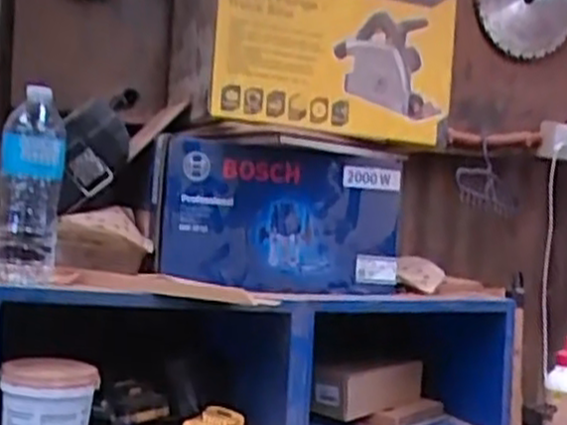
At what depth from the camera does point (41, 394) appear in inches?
38.17

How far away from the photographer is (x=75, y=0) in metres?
1.317

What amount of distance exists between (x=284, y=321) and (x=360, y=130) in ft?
1.003

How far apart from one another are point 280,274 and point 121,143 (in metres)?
0.305

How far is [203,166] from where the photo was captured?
115.6 cm

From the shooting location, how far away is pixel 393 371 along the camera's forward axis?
4.420 ft

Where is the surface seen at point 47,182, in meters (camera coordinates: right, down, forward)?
(-0.308, -0.039, 1.037)

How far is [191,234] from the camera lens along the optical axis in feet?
3.705

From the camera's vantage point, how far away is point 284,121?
118.1 cm

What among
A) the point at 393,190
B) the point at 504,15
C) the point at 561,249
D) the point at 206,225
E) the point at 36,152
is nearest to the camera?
the point at 36,152

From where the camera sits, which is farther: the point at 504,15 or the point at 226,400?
the point at 504,15

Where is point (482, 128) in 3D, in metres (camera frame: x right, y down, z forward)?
(0.396, -0.167, 1.593)

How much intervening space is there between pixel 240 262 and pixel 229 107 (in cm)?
23.2

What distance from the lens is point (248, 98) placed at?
1.172 metres

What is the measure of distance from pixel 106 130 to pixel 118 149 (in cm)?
3.2

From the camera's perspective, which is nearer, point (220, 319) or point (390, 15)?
point (220, 319)

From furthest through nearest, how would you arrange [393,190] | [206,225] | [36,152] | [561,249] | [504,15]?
[561,249], [504,15], [393,190], [206,225], [36,152]

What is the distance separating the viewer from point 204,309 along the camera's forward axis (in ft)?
3.476

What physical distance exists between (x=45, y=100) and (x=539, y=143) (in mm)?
997

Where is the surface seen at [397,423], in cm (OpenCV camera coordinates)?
(18.8, 34.7, 131.2)

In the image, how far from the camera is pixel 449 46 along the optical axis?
127.0 centimetres

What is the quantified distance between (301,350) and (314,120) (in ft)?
1.117
